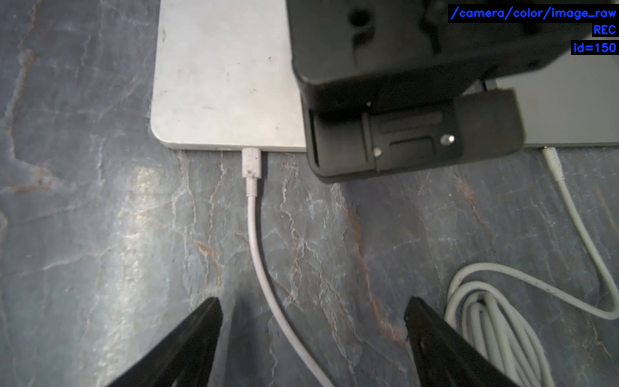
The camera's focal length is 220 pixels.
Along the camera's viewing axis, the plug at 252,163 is 12 cm out.
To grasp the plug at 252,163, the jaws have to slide left.
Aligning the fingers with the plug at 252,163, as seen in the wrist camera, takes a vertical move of 5 cm up.
